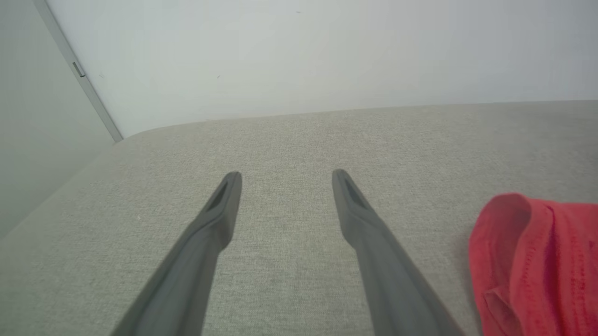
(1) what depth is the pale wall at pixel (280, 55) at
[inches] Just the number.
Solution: 21.0
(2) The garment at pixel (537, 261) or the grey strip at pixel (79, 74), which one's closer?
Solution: garment
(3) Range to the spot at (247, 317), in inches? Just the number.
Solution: 6.1
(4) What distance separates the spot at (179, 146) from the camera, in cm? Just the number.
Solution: 36.1
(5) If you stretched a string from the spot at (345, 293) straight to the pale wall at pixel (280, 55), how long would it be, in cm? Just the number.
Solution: 51.1
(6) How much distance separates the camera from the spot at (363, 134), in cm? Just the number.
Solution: 33.5
